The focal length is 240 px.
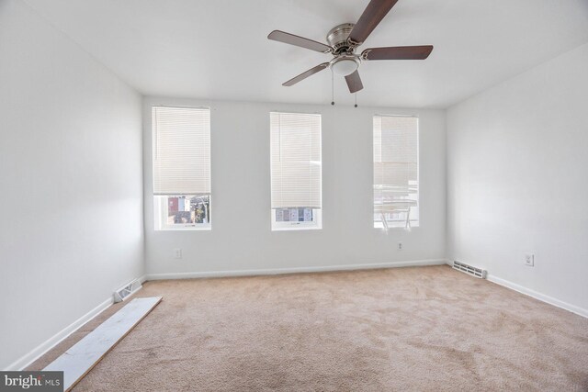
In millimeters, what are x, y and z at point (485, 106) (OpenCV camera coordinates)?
(2566, -1206, 3201)

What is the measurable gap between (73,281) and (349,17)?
3.17 m

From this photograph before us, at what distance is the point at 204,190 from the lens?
3.40 m

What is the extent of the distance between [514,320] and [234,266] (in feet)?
10.4

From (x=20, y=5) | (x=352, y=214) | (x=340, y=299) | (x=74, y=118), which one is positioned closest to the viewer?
(x=20, y=5)

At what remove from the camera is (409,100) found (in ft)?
11.5

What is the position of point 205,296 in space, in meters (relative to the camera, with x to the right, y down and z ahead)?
(-1.04, 1.18, 2.80)

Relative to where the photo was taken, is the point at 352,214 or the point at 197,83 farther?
the point at 352,214

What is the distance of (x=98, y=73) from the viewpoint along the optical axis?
2418mm

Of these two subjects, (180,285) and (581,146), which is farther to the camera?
(180,285)

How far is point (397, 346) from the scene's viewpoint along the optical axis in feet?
6.12

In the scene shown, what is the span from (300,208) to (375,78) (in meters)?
1.98

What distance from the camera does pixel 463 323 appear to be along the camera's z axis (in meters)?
2.18

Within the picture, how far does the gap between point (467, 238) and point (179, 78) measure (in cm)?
444

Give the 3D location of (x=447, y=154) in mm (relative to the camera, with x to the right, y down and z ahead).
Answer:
(2492, -669, 3869)

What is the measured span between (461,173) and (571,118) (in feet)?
4.47

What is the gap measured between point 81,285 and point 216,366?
1.53m

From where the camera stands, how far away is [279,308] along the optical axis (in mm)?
2502

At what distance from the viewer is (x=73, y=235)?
209 cm

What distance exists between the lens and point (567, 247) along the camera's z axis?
7.82 feet

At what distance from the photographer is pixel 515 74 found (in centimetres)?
278

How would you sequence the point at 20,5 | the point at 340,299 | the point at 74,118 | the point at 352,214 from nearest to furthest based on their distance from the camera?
the point at 20,5 < the point at 74,118 < the point at 340,299 < the point at 352,214

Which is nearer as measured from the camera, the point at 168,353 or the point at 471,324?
the point at 168,353
